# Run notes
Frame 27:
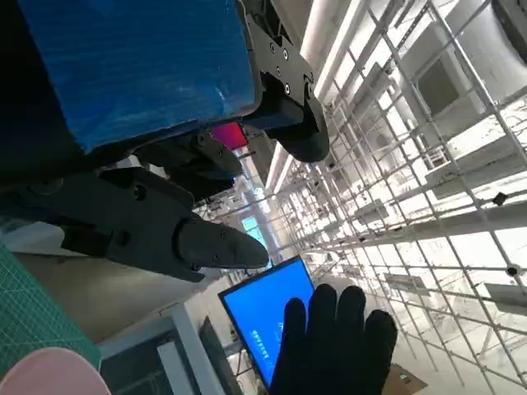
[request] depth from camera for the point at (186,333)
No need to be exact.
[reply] 956mm.
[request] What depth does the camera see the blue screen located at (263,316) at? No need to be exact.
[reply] 1077mm.
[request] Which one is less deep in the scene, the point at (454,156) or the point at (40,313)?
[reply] The point at (40,313).
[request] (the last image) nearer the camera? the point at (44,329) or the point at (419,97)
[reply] The point at (44,329).
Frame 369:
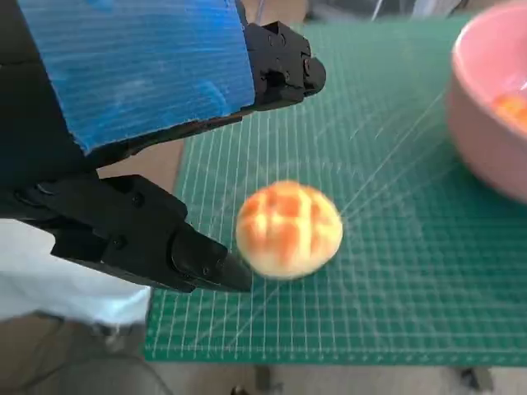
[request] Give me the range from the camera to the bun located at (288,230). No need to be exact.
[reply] 194mm.
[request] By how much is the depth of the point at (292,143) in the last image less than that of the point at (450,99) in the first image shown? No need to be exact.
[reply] 2432mm.
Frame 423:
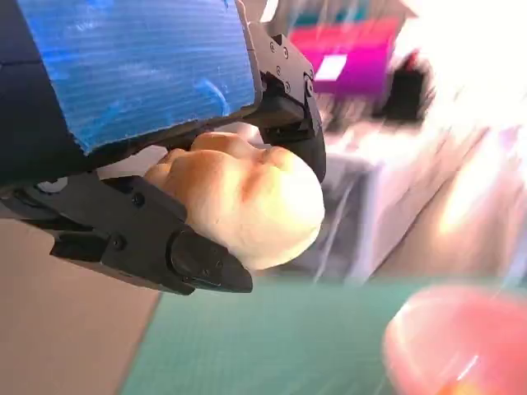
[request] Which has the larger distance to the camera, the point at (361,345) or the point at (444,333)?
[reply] The point at (361,345).
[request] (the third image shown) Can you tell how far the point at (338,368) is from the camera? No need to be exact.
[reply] 357mm.
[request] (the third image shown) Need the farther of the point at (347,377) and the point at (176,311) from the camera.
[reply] The point at (176,311).
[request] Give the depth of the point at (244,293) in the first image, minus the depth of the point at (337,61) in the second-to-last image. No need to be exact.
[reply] 674mm.
